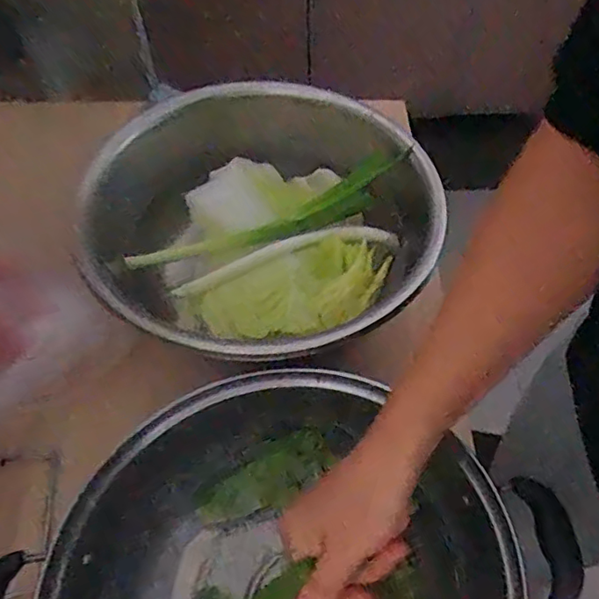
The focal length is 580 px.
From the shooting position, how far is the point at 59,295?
465mm

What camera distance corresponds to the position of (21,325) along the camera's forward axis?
454 millimetres

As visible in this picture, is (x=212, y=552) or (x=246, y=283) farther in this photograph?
(x=246, y=283)

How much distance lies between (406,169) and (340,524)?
0.317 meters

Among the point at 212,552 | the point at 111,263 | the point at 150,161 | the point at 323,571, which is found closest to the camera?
the point at 323,571

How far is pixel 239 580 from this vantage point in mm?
383

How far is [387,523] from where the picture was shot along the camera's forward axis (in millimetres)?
303

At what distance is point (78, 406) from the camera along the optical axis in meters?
0.481

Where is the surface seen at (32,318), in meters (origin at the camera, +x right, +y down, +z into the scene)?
(-0.194, 0.015, 0.458)

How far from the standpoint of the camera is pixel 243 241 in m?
0.523

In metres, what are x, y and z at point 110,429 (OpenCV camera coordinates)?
(-0.150, 0.106, 0.489)

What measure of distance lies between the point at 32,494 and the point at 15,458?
3.0 cm

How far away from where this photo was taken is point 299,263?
504 millimetres

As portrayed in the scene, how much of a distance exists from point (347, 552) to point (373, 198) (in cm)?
31.1

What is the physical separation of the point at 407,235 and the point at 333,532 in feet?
0.948

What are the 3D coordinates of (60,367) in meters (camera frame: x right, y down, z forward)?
(-0.182, 0.053, 0.473)

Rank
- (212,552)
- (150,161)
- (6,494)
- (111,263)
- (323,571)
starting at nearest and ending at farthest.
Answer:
(323,571)
(212,552)
(6,494)
(111,263)
(150,161)

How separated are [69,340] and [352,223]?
24.9 cm

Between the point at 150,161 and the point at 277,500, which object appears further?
the point at 150,161

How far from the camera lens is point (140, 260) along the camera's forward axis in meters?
0.511

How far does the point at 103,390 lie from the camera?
48.8 centimetres

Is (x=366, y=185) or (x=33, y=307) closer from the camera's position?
(x=33, y=307)

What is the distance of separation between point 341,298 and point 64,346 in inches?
8.52
